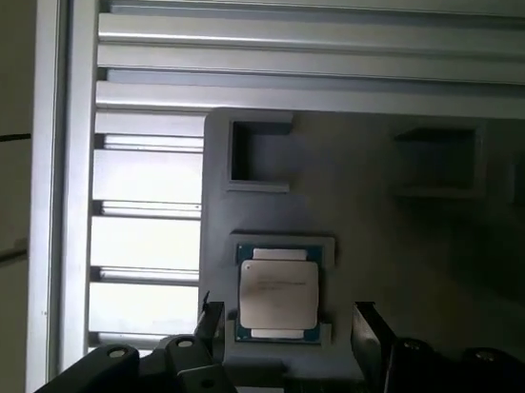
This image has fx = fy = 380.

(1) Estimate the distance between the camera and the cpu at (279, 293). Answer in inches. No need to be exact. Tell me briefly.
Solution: 8in.
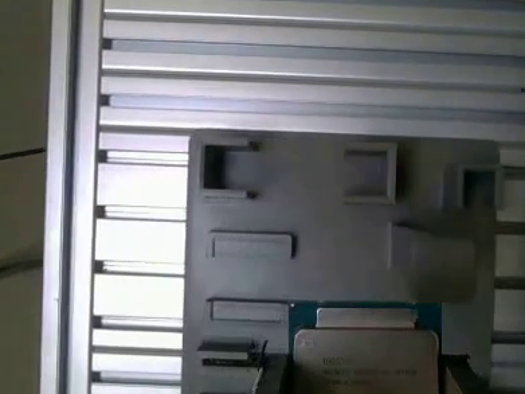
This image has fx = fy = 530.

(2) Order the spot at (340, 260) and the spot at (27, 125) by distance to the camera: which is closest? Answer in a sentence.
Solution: Pretty sure it's the spot at (340, 260).
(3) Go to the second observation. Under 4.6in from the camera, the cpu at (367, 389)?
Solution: no
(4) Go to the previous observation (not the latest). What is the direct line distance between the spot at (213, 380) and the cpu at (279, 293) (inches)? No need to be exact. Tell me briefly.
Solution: Roughly 5in.
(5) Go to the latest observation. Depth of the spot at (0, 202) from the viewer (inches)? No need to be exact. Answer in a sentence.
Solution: The camera is 50in from the spot at (0, 202).
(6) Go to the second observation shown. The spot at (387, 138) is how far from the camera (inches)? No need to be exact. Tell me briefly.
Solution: Roughly 14in.
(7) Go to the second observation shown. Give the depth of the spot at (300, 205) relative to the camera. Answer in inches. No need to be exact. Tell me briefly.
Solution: Somewhere near 15in.
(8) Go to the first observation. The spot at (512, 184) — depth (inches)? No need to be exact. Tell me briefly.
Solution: Maybe 8in.
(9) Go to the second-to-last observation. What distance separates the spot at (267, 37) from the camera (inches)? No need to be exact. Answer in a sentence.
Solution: It's 9in away.
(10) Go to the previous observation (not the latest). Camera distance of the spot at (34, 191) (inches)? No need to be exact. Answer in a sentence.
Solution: The camera is 9in from the spot at (34, 191).
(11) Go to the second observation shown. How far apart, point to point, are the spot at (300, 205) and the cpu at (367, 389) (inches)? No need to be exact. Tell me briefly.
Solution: Somewhere around 9in.
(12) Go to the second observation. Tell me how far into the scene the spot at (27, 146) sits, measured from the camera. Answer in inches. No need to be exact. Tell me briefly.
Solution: Close to 50in.
